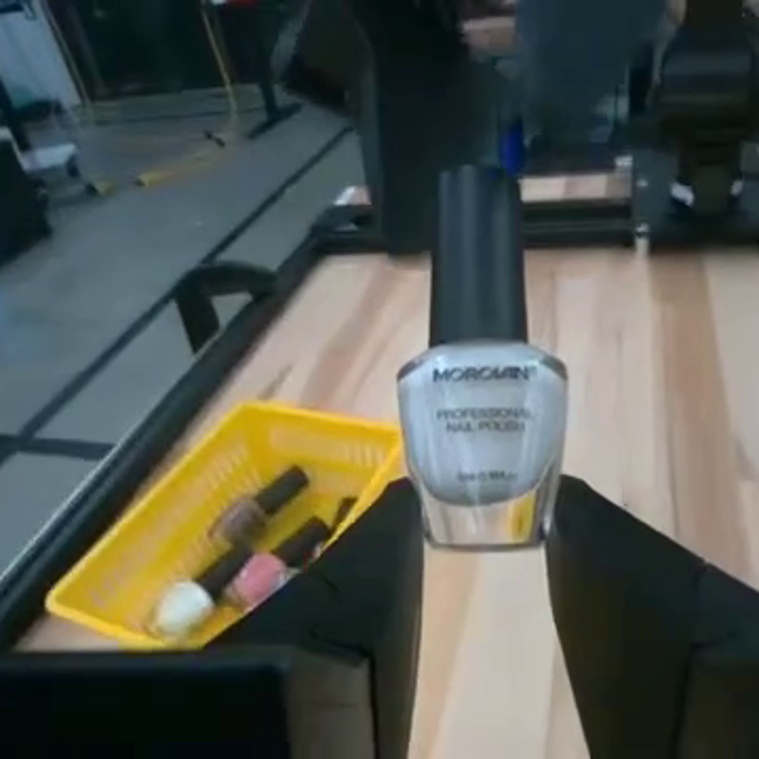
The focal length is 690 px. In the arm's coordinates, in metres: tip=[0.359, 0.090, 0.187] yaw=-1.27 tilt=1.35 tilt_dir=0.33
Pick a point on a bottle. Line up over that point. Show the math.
Bottle: at (479, 433)
Going straight down, the gripper lands at: (489, 505)
Gap right in the image ≈ 0.000 m
Gap up in the image ≈ -0.003 m
Image right, in the arm's axes = (cos(yaw), sin(yaw)) = (cos(-1.27), sin(-1.27)) = (0.296, -0.955)
Image up, in the arm's axes = (-sin(yaw), cos(yaw)) = (0.955, 0.296)
Move = gap right × image right + gap up × image up = 0.000 × (0.296, -0.955) + (-0.003) × (0.955, 0.296) = (-0.003, -0.001) m
Target = tip + move = (0.359, 0.090) + (-0.003, -0.001) = (0.356, 0.089) m
Length of the move = √((-0.003)² + (-0.001)²) = 0.003 m
Lined up before the move (within 0.02 m)? 0.003 < 0.02, so yes
